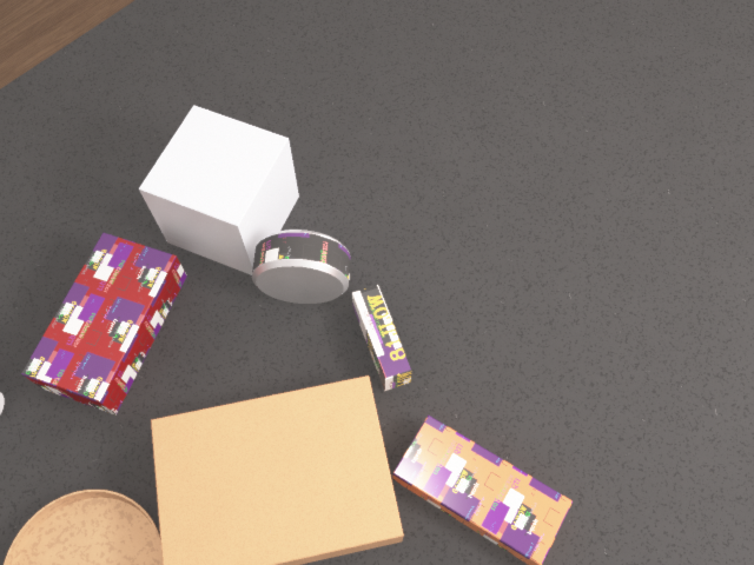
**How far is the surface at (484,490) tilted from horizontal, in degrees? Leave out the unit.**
0

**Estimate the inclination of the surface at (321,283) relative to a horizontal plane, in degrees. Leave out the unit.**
90

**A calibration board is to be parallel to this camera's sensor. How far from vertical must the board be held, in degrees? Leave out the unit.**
65

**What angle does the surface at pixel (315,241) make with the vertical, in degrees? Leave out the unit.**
70

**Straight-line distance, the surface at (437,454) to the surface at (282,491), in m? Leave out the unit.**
0.13

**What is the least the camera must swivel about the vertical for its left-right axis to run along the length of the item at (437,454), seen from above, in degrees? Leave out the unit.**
32

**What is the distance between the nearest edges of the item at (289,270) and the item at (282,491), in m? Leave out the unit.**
0.08

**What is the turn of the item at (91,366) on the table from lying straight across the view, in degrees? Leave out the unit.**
71

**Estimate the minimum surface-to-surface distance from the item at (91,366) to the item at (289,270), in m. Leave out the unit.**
0.07

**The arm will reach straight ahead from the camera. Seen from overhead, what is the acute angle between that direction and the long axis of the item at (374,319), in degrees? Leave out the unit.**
20

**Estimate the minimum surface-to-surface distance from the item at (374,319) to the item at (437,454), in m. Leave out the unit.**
0.04

